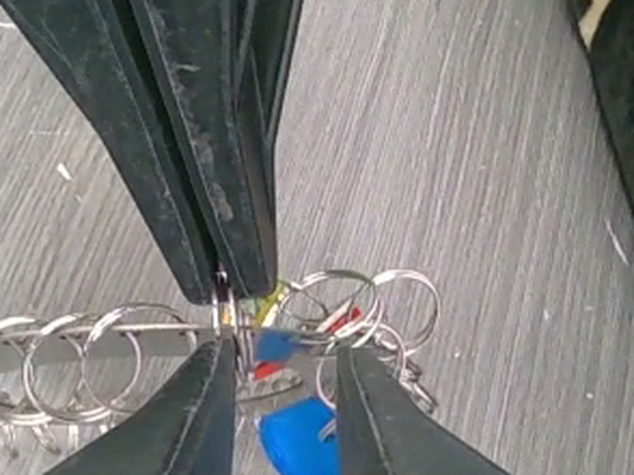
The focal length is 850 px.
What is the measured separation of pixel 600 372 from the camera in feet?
1.33

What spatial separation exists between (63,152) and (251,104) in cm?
22.0

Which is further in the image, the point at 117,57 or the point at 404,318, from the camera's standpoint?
the point at 404,318

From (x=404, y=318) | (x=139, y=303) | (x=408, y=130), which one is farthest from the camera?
(x=408, y=130)

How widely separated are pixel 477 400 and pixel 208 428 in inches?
11.47

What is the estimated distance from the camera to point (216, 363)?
0.13 m

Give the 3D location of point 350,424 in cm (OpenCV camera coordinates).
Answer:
(0.5, 2.6, 11.5)

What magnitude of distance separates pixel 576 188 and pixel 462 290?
0.301ft

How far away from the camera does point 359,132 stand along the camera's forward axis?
0.40m

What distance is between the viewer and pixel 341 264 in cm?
37.8

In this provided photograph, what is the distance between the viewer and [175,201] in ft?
0.46

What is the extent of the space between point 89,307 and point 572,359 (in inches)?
8.83

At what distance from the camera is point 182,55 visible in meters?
0.12

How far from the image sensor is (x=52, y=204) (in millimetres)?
343

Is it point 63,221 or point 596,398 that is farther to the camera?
point 596,398

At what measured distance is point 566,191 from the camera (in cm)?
43.4

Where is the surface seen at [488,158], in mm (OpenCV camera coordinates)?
(85, -39, 423)

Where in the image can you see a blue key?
(294,439)
